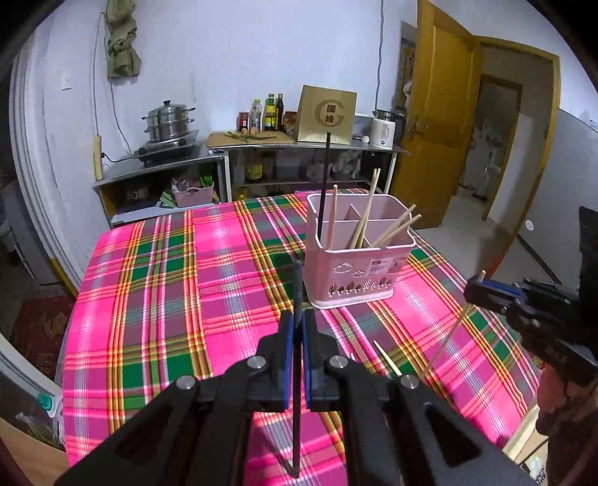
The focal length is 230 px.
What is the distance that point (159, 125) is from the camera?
0.89 m

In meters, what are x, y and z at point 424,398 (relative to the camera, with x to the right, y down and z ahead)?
(0.040, 0.044, 0.053)

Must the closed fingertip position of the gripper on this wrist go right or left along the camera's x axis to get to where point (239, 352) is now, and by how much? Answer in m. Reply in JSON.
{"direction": "left", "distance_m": 0.072}

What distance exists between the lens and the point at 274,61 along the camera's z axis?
1.07 m

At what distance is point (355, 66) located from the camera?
3.849ft

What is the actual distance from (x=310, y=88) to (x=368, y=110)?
0.76 metres

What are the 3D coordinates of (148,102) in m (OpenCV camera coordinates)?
(-0.938, -0.980, 0.987)

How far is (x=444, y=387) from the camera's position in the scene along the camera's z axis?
0.23m

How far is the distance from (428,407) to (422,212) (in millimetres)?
2036

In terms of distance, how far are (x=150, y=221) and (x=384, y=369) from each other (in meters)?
0.59

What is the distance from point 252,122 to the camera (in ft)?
4.19

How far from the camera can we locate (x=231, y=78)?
1.08 meters

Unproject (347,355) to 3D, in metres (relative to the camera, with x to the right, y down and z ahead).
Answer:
(0.068, 0.131, 0.280)

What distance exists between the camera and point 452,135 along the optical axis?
132.2 cm

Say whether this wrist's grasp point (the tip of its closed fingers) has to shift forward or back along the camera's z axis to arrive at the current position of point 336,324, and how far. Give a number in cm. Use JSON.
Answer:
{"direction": "forward", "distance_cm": 18.4}

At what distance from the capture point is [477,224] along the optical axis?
2.17m

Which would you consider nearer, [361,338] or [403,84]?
[361,338]

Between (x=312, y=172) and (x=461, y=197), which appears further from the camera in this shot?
(x=461, y=197)

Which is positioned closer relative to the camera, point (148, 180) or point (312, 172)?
point (148, 180)

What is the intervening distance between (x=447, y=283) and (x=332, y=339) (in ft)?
1.35

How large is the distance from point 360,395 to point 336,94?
4.036 feet

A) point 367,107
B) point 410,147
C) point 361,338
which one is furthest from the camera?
point 367,107

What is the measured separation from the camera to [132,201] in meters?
1.04

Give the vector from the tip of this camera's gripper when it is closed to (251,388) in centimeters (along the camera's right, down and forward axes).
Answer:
(-1.5, 1.1, -6.1)

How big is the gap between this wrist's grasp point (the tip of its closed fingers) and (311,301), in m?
0.22

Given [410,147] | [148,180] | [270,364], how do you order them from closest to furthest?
[270,364] < [148,180] < [410,147]

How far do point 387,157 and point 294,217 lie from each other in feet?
3.77
